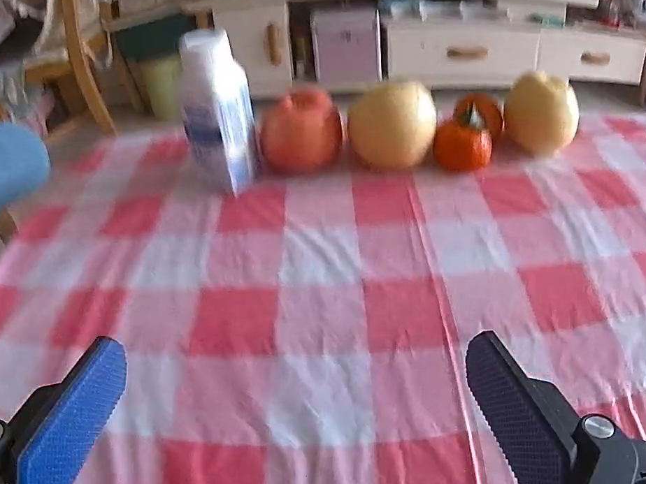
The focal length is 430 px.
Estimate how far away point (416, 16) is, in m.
1.263
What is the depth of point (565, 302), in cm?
25.5
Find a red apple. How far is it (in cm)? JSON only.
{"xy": [302, 132], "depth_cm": 36.8}
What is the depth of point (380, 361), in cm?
24.4
